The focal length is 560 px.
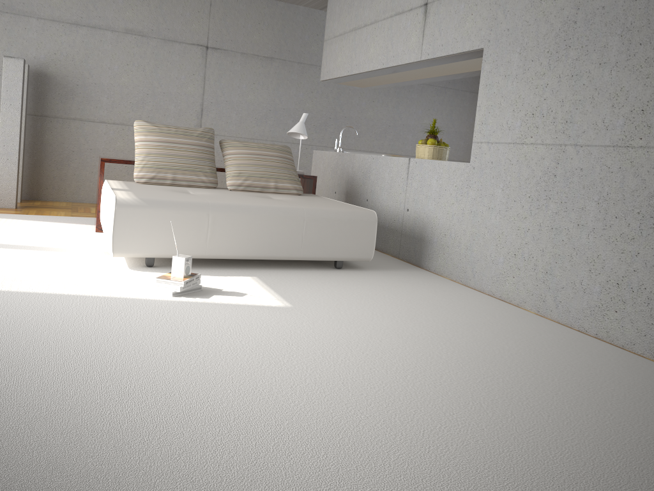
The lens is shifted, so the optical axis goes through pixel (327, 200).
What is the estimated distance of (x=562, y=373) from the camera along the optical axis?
2802 millimetres

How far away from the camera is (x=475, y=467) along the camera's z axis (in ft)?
6.01

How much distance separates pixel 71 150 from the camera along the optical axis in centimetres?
744

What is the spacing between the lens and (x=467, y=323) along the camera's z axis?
3.54 meters

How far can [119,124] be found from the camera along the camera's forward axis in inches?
301

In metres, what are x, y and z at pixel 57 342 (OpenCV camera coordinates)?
(-1.21, 0.64, 2.54)

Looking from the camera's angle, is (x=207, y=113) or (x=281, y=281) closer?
(x=281, y=281)

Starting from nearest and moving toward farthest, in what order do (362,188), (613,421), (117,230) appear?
(613,421) → (117,230) → (362,188)

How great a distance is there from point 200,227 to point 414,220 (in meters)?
2.17

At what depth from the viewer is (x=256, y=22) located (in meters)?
8.24

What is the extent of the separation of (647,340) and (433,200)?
2291 mm

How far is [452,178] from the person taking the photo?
4935mm

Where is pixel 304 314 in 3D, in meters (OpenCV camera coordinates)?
(-0.14, 0.68, 3.36)

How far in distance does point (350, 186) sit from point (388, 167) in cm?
88

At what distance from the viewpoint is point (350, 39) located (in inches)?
275

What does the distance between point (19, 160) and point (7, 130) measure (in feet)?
1.23

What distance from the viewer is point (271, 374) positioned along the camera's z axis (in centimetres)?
242

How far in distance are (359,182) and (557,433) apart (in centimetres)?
457

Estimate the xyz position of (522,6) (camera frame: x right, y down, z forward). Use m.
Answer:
(1.48, -1.46, 4.27)

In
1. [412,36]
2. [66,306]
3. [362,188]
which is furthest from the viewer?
[362,188]

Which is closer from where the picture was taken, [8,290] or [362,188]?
[8,290]

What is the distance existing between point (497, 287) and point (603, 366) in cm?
140

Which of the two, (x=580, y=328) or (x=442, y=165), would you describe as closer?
(x=580, y=328)
